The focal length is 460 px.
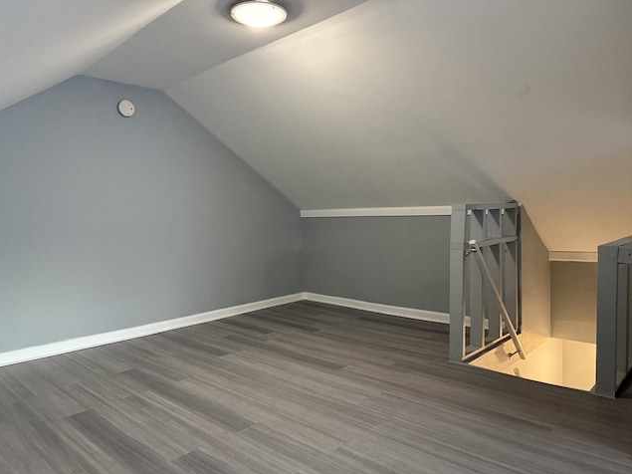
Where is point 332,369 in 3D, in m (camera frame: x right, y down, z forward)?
(0.12, 0.92, 3.23)

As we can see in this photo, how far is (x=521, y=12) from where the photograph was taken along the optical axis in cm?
234

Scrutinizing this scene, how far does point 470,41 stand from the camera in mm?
2617

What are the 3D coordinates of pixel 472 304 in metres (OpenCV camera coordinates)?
(1.21, 0.52, 3.59)

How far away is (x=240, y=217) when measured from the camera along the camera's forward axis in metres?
4.99

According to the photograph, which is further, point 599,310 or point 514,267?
point 514,267

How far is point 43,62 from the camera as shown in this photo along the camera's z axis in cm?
227

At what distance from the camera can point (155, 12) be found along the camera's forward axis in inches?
97.9

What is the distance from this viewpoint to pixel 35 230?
11.6ft

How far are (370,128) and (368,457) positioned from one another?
2484 mm

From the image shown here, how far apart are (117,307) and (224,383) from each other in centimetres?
155

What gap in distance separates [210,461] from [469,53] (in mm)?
2551

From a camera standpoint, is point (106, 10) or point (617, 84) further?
point (617, 84)

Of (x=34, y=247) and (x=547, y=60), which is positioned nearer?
(x=547, y=60)

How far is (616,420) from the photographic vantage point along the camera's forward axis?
238cm

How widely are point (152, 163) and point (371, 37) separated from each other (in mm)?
2371

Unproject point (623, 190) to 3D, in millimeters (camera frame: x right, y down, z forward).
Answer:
(2161, -325, 3265)

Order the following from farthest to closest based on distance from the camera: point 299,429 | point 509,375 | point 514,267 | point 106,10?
point 514,267, point 509,375, point 299,429, point 106,10

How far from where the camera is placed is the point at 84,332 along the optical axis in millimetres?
3793

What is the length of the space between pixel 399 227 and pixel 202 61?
244 centimetres

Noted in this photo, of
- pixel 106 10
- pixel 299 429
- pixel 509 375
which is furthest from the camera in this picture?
pixel 509 375

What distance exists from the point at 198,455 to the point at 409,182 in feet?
9.61

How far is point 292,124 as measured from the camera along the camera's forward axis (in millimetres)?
4084
